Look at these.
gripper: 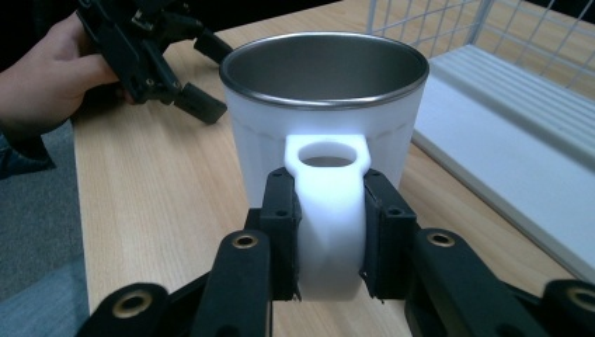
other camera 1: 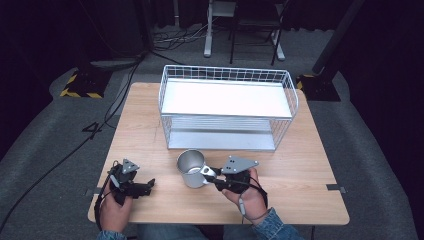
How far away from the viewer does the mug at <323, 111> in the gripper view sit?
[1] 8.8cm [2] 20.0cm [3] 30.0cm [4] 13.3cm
1
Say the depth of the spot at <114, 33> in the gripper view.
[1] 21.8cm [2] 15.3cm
1
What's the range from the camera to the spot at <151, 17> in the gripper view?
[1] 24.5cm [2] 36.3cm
1
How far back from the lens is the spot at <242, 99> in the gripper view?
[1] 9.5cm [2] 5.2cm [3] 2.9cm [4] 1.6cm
1
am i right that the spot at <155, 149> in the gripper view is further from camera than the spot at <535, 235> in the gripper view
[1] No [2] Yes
2
